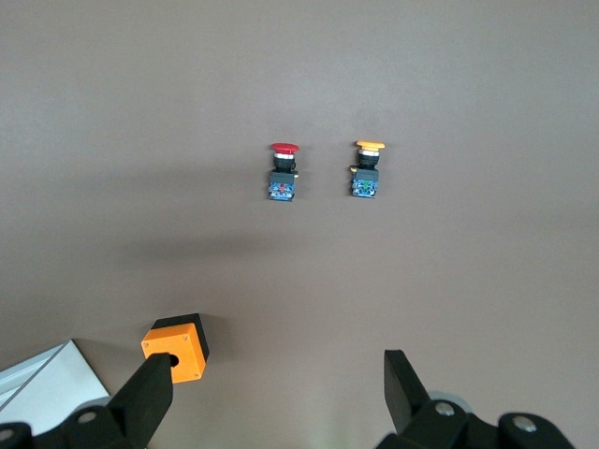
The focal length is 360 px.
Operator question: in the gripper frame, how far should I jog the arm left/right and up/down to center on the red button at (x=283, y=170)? Left by 1.1cm, up by 9.6cm
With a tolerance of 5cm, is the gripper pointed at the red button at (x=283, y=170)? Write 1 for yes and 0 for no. 0
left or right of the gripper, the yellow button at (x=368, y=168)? Right
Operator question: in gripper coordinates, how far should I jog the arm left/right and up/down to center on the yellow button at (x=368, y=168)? Right by 10.7cm, up by 9.9cm
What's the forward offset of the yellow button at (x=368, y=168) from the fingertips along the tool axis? 35.2cm
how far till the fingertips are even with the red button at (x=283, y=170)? 34.8cm
